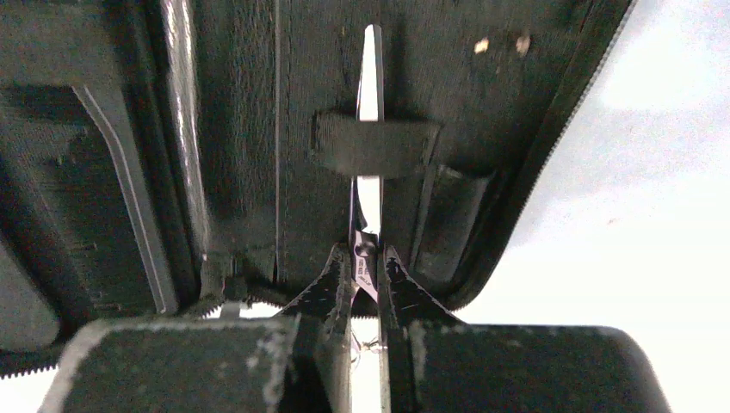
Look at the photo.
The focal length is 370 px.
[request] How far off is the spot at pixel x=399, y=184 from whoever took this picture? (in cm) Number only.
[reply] 13.2
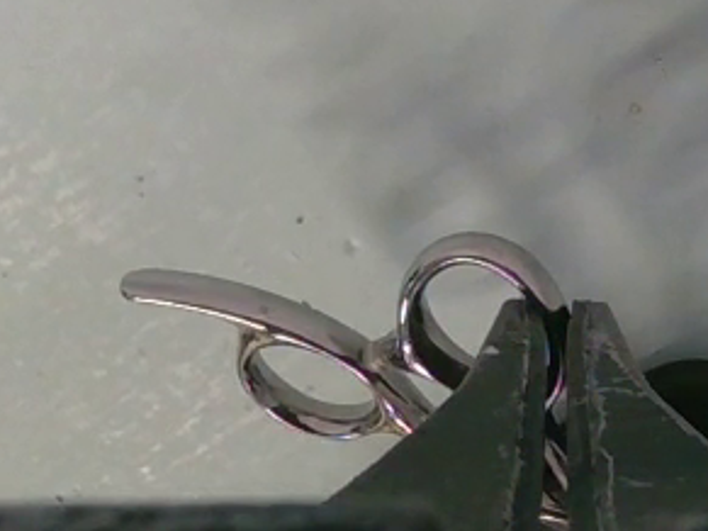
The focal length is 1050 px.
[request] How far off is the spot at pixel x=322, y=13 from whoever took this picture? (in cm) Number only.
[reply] 16.2
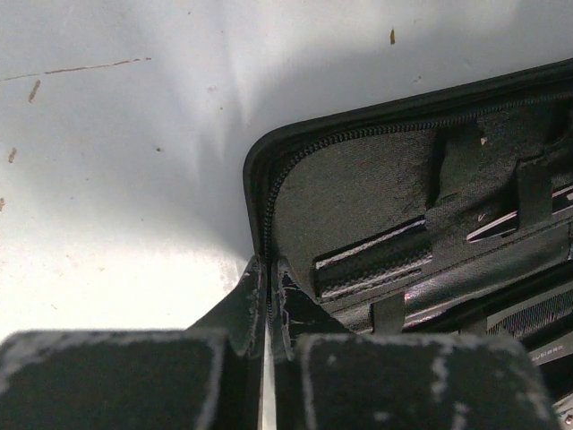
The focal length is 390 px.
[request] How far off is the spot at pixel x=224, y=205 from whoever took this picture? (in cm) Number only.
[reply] 13.7
